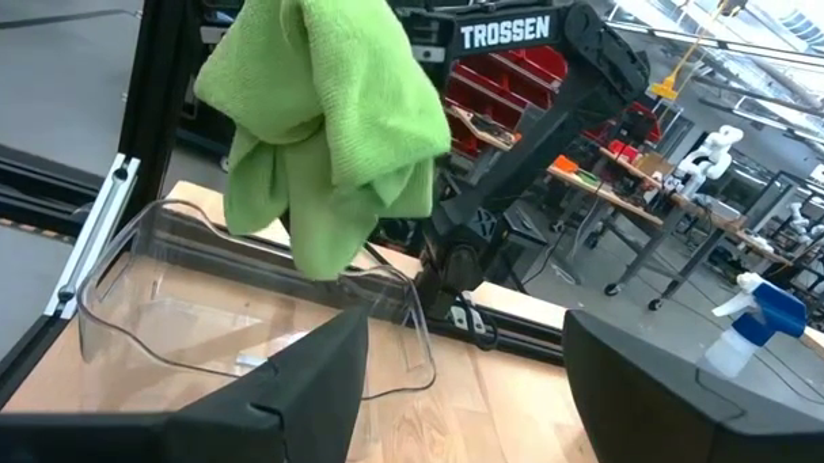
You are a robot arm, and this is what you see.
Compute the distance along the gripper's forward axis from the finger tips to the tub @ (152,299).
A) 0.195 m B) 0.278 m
B)
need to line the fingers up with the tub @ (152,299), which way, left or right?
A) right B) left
B)
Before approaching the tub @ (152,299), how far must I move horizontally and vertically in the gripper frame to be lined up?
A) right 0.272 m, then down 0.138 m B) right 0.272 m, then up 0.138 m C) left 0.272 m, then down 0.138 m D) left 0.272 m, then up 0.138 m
C)
